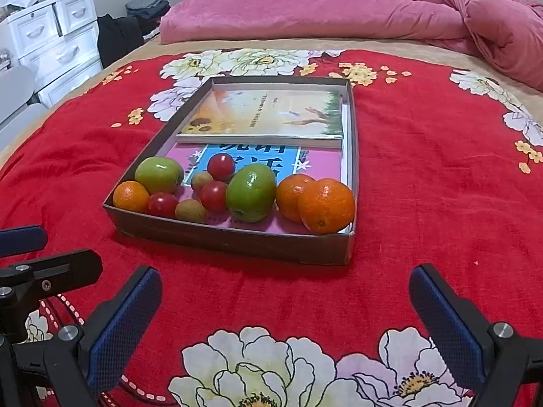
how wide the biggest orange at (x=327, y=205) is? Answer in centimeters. 4.0 centimeters.
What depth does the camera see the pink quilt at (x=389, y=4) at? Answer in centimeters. 68.9 centimeters.
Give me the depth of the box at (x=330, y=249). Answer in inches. 8.5 inches.
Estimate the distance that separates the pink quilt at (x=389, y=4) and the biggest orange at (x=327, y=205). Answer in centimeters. 74.2 centimeters.
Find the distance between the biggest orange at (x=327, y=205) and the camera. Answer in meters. 0.201 meters.
